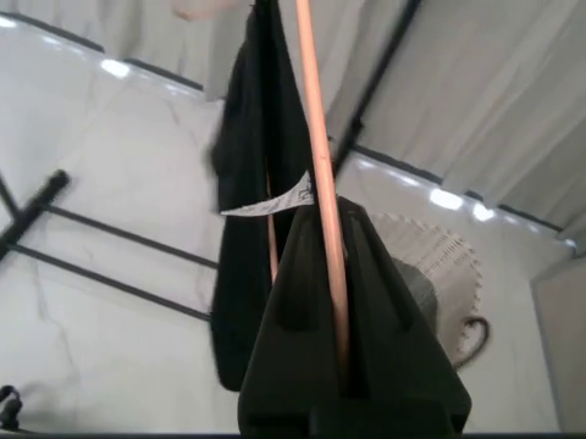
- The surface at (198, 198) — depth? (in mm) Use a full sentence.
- The surface at (198, 198) has a depth from the camera of 1290 millimetres.
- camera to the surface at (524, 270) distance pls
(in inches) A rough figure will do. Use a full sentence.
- The camera is separated from the surface at (524, 270) by 60 inches.
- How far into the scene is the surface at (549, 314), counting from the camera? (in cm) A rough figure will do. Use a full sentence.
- The distance between the lens and the surface at (549, 314) is 137 centimetres.
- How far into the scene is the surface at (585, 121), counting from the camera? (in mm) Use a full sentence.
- Along the camera's viewing axis, the surface at (585, 121) is 1322 millimetres out.
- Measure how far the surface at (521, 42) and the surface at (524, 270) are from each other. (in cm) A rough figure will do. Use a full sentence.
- distance from the surface at (521, 42) to the surface at (524, 270) is roughly 84 centimetres
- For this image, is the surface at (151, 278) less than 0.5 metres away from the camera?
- No.
